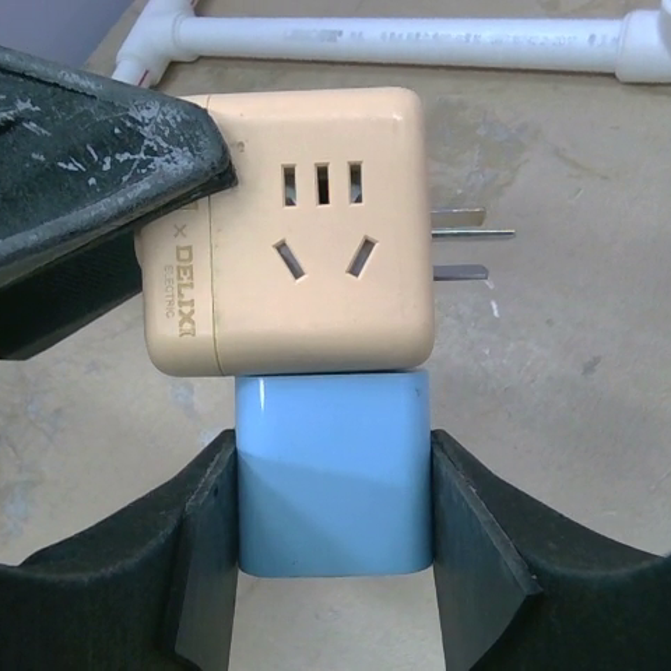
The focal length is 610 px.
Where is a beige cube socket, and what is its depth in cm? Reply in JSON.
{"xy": [287, 266], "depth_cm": 11.6}
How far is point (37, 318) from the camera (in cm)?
16.9
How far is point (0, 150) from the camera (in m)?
0.10
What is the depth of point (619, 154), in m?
0.31
